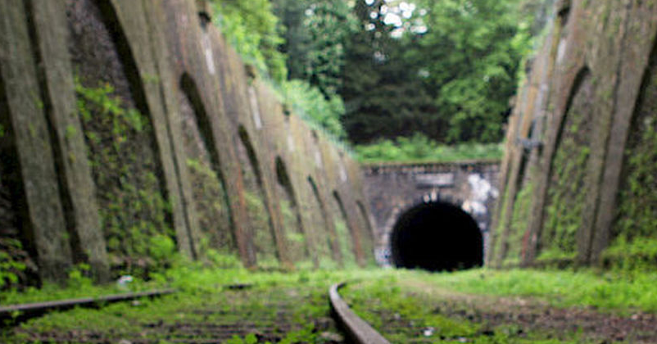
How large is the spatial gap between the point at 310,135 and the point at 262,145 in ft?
26.2

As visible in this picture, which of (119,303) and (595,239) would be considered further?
(595,239)

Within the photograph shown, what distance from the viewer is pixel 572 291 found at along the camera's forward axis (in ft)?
33.0

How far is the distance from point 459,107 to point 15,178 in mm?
39979

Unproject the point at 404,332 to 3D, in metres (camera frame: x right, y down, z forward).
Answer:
(0.55, 1.17, 5.11)

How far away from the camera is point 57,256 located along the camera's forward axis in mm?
8376

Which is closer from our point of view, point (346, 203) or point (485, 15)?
point (346, 203)

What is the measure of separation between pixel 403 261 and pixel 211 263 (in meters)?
26.5

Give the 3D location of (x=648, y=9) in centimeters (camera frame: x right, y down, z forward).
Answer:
(538, -273, 1188)

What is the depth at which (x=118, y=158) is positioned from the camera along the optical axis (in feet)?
37.1

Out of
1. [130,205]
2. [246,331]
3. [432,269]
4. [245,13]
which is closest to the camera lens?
[246,331]

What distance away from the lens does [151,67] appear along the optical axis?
13.1m

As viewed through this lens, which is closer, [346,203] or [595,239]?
[595,239]

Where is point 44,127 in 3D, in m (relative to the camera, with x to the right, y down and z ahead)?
(-3.48, -0.54, 8.85)

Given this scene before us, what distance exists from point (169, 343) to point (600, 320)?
13.4 feet

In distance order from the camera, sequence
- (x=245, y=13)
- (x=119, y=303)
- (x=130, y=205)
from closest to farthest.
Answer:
(x=119, y=303)
(x=130, y=205)
(x=245, y=13)

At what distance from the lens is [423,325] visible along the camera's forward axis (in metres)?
5.52

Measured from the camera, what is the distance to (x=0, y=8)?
8.26m

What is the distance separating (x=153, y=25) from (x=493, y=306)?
8.67 meters

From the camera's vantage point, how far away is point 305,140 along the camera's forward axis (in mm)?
27768

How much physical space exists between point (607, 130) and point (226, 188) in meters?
8.49

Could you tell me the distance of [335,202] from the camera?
30.8 meters

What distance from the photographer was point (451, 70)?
47.2 m
